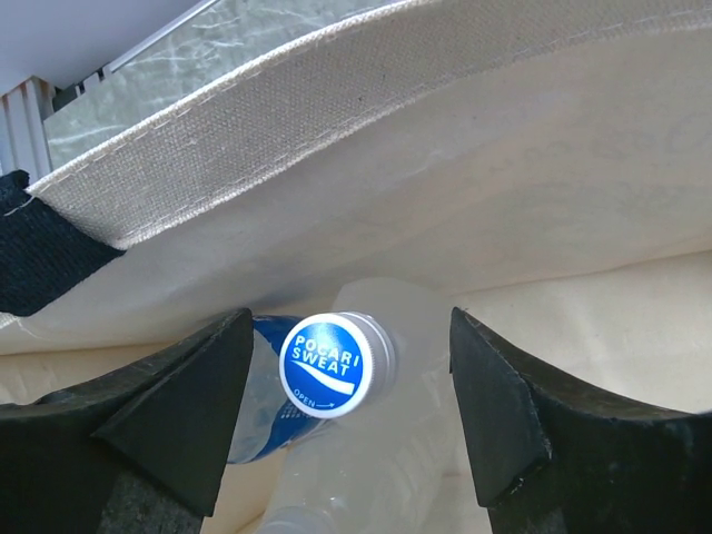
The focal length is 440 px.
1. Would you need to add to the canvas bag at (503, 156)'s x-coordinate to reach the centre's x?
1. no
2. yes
1
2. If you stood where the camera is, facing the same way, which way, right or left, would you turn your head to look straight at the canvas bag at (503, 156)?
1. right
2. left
1
